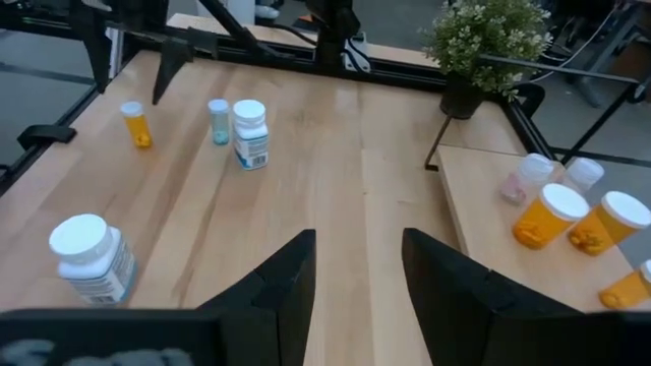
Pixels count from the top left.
**Question:** Say how far the shelf at pixel x=478, y=218 is from point x=530, y=168. Use cm. Tell me briefly.
**Answer:** It comes to 8.3cm.

**Question:** Give me the direct distance from point x=380, y=133 to point x=93, y=275. Use cm. Tell me briefly.
**Answer:** It's about 43.0cm.

**Question:** What's the depth to the shelf at pixel x=478, y=218, in cm? Tell me briefly.
**Answer:** The shelf at pixel x=478, y=218 sits about 38.7cm away.

**Question:** what is distance of point x=530, y=168 to the camera
Use cm. Tell me briefly.
**Answer:** It's about 38.0cm away.

